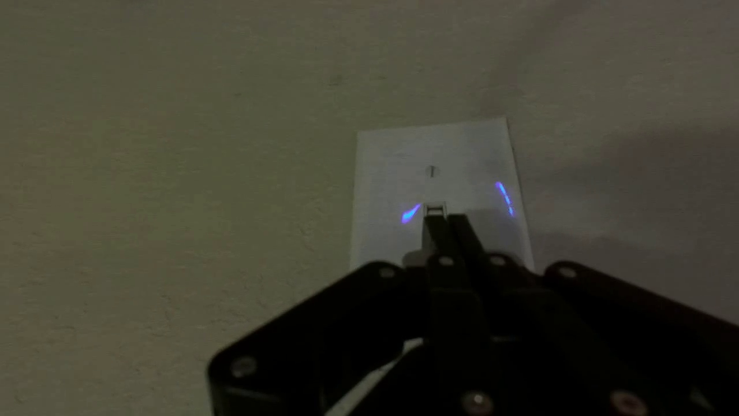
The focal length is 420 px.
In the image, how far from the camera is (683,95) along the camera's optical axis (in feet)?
0.690

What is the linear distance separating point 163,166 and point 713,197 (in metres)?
0.285

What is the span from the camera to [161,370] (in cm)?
19.6

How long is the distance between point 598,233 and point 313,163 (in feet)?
0.479

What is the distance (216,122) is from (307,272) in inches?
4.91

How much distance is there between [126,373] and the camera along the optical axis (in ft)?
0.651

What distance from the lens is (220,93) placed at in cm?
27.9

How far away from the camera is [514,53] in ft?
0.808

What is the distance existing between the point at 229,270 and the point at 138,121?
0.460 feet

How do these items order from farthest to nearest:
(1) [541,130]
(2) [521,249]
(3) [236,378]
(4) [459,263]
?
(1) [541,130] → (2) [521,249] → (4) [459,263] → (3) [236,378]

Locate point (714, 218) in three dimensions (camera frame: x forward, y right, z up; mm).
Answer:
(179, 144, -4)

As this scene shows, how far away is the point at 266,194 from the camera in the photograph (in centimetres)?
23.2

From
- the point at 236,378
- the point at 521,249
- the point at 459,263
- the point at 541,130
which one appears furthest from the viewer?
the point at 541,130

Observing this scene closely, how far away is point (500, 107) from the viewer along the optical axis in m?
0.229

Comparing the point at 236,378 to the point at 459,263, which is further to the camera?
the point at 459,263

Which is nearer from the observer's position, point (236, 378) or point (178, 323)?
point (236, 378)

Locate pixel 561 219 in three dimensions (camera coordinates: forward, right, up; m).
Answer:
(0.192, 0.086, -0.004)

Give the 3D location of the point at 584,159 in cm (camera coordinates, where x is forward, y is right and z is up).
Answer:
(20.4, 10.2, 2.4)

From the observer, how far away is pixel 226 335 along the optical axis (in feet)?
0.653

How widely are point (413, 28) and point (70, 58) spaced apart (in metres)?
0.271

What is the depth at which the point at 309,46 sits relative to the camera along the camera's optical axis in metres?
0.285

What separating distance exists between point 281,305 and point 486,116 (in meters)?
0.144

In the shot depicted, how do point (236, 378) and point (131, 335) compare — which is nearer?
point (236, 378)
